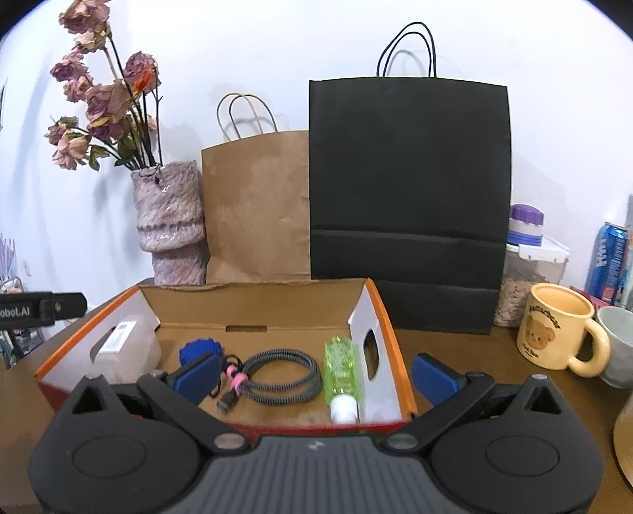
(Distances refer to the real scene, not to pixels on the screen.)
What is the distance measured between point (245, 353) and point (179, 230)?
0.828ft

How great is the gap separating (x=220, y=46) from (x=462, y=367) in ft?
2.15

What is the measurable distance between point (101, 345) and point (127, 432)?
0.31 m

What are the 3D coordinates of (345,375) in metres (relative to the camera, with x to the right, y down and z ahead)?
(0.025, 0.081, 0.258)

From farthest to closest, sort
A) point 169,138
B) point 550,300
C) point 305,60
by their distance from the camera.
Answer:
point 169,138
point 305,60
point 550,300

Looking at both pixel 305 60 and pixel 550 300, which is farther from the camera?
pixel 305 60

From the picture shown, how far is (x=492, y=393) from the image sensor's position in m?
0.08

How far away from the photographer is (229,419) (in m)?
0.25

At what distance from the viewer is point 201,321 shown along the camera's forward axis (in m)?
0.40

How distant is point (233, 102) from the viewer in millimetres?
438

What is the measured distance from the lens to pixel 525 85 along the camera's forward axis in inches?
11.67

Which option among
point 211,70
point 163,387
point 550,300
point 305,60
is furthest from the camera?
point 211,70

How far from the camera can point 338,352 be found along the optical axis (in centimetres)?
28.9

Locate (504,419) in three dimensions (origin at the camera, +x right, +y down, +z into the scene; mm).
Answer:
(46, 33, 56)

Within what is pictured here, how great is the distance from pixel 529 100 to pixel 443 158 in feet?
0.79

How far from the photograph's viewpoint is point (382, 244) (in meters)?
0.36

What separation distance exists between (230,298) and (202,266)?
0.613 feet

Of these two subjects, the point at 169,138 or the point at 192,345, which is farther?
the point at 169,138

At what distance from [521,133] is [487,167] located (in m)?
0.17

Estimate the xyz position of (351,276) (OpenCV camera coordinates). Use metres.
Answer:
(0.044, -0.012, 0.383)

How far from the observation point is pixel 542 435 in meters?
0.05

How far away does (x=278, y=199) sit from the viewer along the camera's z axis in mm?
420
